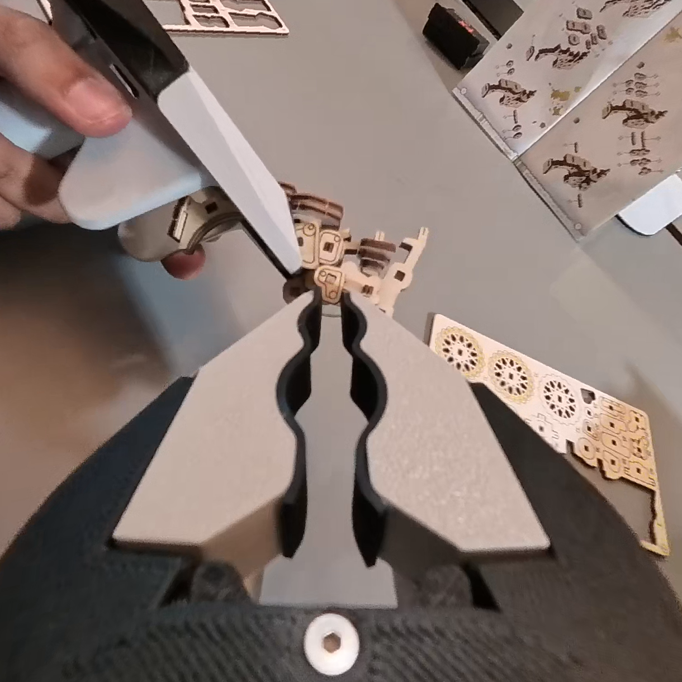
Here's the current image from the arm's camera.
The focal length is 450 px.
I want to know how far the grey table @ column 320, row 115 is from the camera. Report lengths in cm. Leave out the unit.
31.8
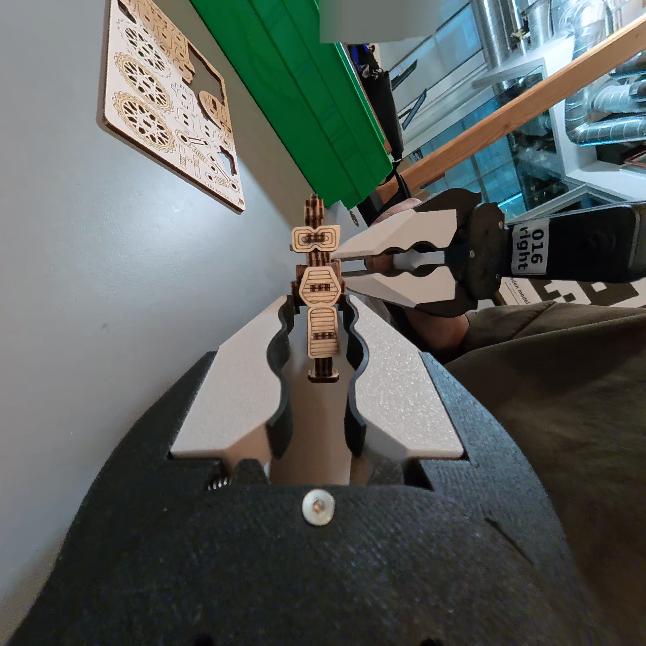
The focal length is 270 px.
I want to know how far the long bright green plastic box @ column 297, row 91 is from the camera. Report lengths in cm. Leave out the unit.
30.2
